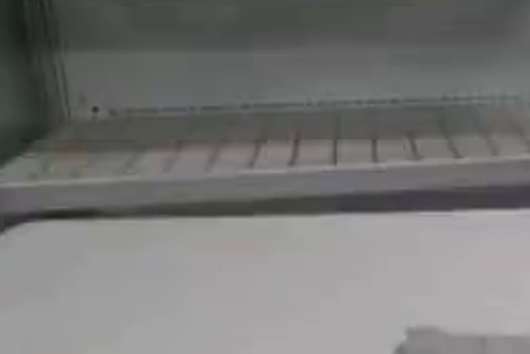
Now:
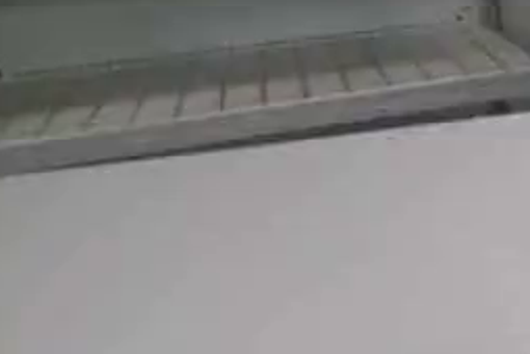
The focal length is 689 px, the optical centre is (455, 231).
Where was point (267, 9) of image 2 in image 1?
[348, 70]
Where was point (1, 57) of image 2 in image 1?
[98, 94]
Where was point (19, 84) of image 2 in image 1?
[111, 121]
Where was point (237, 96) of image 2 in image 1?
[309, 154]
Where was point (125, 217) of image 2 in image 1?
[192, 275]
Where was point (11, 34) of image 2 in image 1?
[111, 74]
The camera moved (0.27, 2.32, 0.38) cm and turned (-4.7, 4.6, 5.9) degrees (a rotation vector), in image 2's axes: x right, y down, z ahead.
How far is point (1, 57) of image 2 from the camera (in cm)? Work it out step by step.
In image 1: (98, 94)
Lens distortion: too large to triangulate
Depth by eye ≈ 112.6 cm
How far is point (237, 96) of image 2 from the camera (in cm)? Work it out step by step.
In image 1: (309, 154)
Lens distortion: small
Without the rotation = (309, 154) rotated by (4.7, -4.6, -5.9) degrees = (238, 113)
Disparity in y = 113 - 96 = 17 px
Pixels from centre = 113 - 231 = -118 px
Depth = (focal length × move down - pixels from centre × move ahead) / disparity = (689 × 2.32 - (-118) × 0.38) / 17 = (1598.48 - (-44.84)) / 17 = 1643.32 / 17 = 96.7 cm
